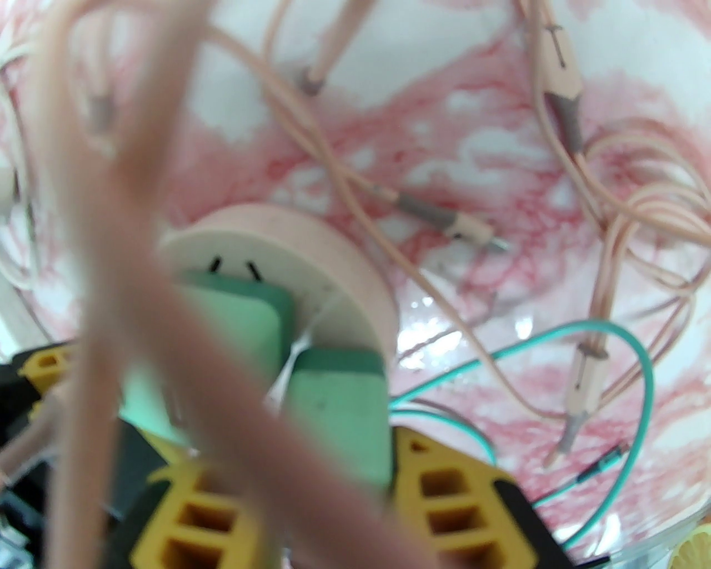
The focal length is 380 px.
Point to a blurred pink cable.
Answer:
(110,223)

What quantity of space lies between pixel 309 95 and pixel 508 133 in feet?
0.210

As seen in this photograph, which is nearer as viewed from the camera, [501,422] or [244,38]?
[244,38]

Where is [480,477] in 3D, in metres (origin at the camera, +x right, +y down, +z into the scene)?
(0.029, 0.041, 0.060)

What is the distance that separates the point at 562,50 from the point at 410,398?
0.144 metres

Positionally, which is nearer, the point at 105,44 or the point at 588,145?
the point at 588,145

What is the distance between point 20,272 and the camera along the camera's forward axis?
18.9 cm

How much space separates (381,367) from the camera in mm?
99

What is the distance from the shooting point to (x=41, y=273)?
18.0 cm

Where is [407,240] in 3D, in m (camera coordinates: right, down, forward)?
(0.025, -0.010, 0.121)

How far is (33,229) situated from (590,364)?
0.280 meters

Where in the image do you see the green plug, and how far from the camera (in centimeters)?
[333,410], 8.1 centimeters

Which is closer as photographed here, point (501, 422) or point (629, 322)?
point (629, 322)

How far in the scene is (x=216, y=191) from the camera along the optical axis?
13.0 centimetres

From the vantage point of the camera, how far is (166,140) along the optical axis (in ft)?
0.413

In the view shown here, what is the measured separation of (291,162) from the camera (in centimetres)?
12.0

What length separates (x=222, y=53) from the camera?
0.108 meters

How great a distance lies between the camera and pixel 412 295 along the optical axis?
12.9cm

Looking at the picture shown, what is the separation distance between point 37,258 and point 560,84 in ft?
0.920
